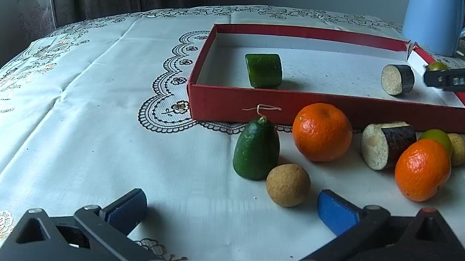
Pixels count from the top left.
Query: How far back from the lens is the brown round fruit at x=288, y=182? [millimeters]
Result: 143 mm.
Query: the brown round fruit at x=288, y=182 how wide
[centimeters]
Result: 2.6 cm.
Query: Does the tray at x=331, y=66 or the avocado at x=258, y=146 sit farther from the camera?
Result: The tray.
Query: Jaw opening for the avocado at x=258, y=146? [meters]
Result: 0.028 m.
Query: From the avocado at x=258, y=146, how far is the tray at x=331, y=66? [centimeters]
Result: 20.8 cm.
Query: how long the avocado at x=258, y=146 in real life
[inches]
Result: 1.7 in.
